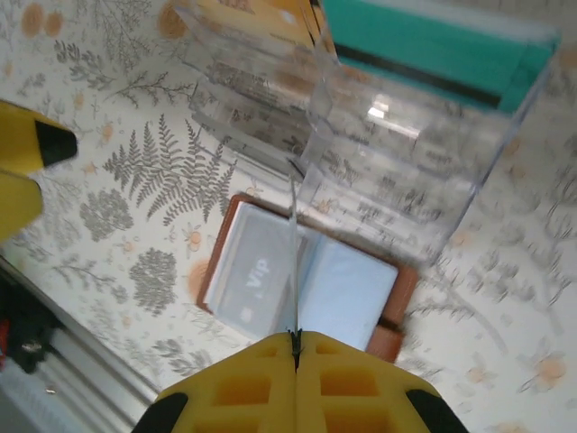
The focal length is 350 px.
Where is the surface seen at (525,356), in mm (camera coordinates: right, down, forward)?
(146, 88, 217)

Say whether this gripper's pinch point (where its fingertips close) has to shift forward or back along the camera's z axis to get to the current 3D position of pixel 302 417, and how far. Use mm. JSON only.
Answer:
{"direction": "back", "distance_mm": 37}

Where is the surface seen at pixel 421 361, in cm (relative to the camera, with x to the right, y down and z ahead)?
(8.9, 9.9, 23.9)

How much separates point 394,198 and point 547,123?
10.3 centimetres

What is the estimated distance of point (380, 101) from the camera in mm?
254

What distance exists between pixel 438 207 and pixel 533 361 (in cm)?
11.0

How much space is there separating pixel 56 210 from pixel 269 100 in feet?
0.90

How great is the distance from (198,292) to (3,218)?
196 millimetres

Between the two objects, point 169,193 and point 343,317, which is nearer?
point 343,317

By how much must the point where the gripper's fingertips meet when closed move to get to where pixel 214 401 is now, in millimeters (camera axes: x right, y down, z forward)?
(-15, -3, -31)

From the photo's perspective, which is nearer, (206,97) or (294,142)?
(294,142)

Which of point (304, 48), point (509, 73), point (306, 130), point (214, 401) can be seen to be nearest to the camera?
point (214, 401)

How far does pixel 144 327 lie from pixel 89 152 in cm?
19.1

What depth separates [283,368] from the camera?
0.07m

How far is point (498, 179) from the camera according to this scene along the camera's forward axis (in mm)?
226

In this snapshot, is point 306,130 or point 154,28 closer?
point 306,130

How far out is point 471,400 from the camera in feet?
0.74

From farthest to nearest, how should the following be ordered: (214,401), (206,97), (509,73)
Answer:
(206,97) > (509,73) > (214,401)

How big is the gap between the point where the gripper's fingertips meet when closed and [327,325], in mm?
165

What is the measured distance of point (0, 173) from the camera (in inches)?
4.68

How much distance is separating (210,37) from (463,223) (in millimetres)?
259

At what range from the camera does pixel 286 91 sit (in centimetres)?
28.5

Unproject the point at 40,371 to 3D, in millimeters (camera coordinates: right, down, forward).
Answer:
(-275, 170, 382)

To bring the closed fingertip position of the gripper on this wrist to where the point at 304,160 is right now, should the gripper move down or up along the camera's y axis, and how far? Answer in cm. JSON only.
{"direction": "up", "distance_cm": 7.2}

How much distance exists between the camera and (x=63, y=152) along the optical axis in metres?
0.21

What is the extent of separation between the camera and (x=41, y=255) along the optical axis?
0.39m

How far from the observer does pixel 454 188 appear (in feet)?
0.77
